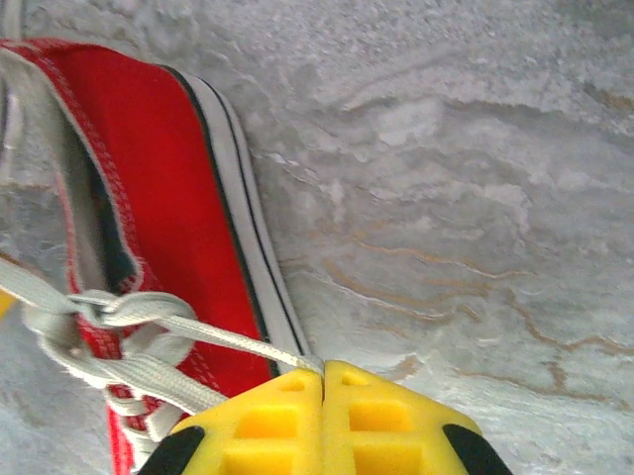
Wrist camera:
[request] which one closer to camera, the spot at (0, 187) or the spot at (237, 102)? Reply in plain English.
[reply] That would be the spot at (237, 102).
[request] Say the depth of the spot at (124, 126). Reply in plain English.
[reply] It's roughly 14.0 centimeters from the lens.
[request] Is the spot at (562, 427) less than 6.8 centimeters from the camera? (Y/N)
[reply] N.
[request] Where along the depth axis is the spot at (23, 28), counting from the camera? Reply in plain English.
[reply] Looks like 25.7 centimeters.
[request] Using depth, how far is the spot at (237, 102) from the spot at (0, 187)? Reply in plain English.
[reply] Just about 20.1 centimeters.
